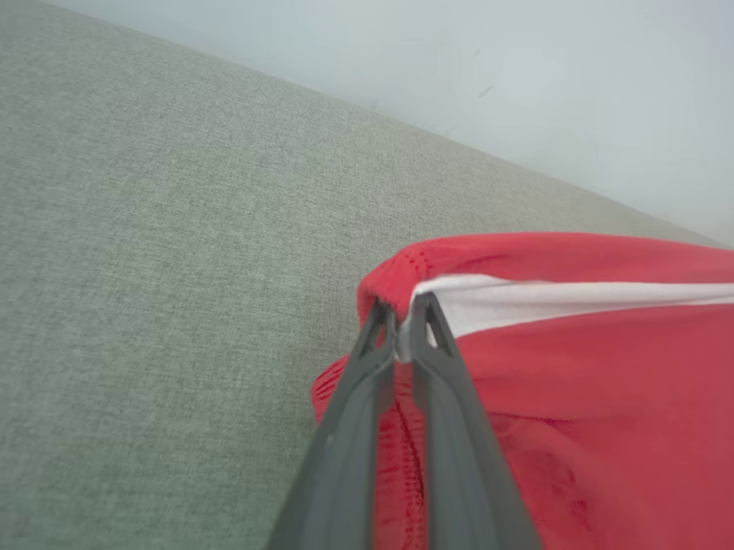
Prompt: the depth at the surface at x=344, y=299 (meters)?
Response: Its depth is about 0.175 m.

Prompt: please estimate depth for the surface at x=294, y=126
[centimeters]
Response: 24.8 cm, roughly.

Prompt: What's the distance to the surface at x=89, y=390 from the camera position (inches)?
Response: About 4.9 in from the camera.

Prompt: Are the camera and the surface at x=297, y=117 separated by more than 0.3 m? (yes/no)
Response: no

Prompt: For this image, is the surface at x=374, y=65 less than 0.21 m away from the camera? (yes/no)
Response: no

